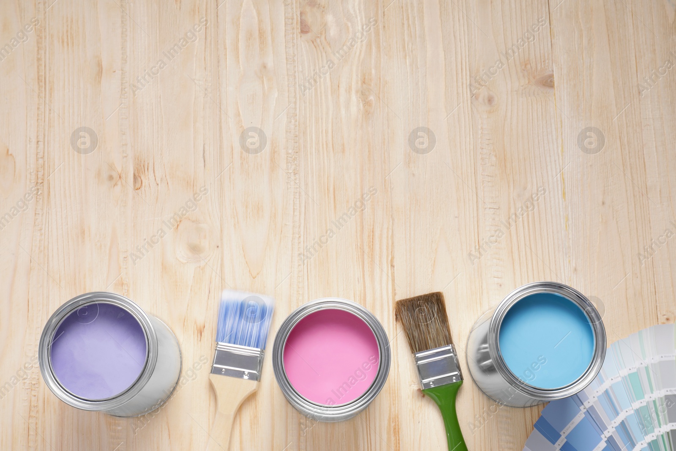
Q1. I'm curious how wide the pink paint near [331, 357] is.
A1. Roughly 89mm

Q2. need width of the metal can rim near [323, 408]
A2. Roughly 111mm

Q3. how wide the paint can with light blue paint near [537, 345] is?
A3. Roughly 106mm

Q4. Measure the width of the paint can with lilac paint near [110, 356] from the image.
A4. Roughly 105mm

